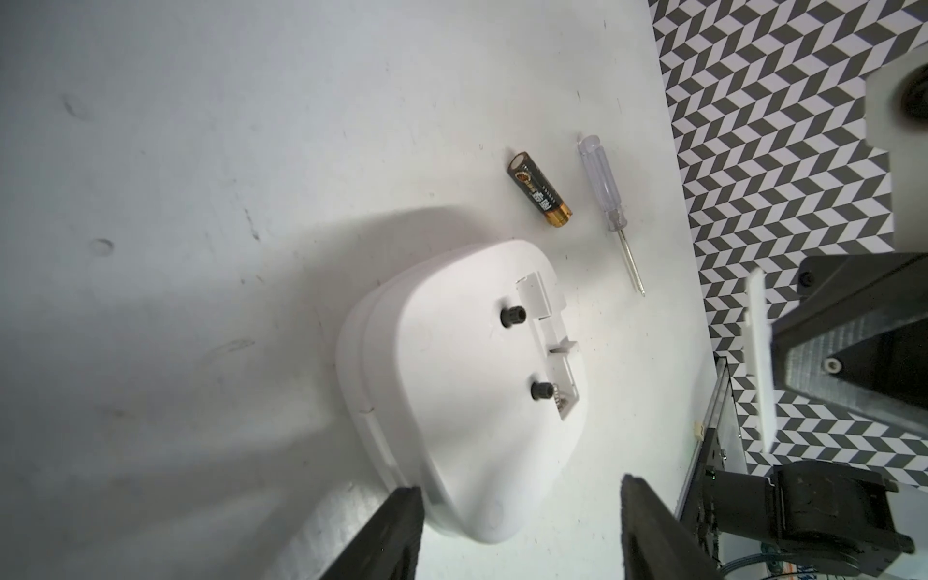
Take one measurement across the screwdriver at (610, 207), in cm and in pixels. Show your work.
Physical size ≈ 15.1 cm
Edge pixels: (586, 136), (639, 291)
Apparent size = √((639 − 586)² + (291 − 136)²) = 164 px
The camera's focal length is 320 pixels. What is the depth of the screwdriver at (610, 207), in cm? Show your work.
Distance = focal length × physical size / apparent size = 320 × 15.1 / 164 = 29.5 cm
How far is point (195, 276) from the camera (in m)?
0.084
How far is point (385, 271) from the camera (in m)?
0.125
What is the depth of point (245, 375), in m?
0.089
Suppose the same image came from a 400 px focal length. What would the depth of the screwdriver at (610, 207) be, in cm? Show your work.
Distance = focal length × physical size / apparent size = 400 × 15.1 / 164 = 36.8 cm
